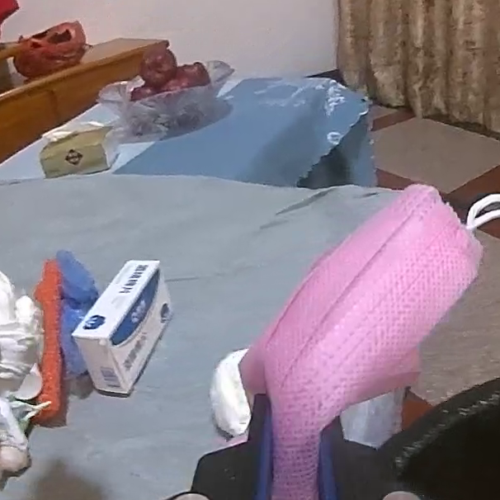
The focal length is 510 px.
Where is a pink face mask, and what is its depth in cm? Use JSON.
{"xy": [344, 340], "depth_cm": 10.9}
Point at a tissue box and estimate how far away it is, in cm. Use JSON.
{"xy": [120, 328], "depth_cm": 35.5}
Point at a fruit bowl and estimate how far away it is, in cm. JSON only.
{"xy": [166, 112], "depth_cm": 83.7}
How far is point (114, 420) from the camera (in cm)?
35.3
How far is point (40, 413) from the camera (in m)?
0.34
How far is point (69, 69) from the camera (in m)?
1.38
